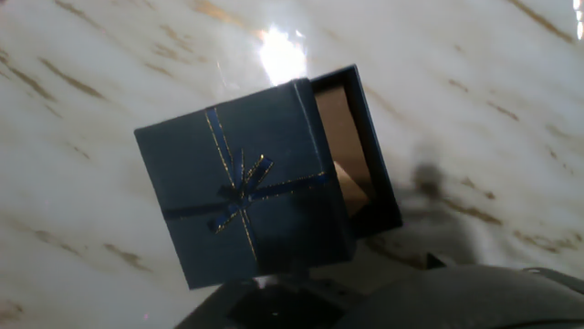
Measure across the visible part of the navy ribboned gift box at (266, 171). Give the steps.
Real size ≈ 14.6 cm
Edges: (244, 96), (296, 270)
Size in pixels = √((296 − 244)² + (270 − 96)²) = 182 px
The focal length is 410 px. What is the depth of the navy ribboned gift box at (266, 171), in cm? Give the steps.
Depth = focal length × real size / size in pixels = 410 × 14.6 / 182 = 32.9 cm
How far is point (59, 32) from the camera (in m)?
0.398
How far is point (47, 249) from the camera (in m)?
0.425
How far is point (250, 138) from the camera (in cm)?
32.5
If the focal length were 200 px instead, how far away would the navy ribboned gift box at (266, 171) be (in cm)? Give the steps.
Depth = focal length × real size / size in pixels = 200 × 14.6 / 182 = 16.0 cm
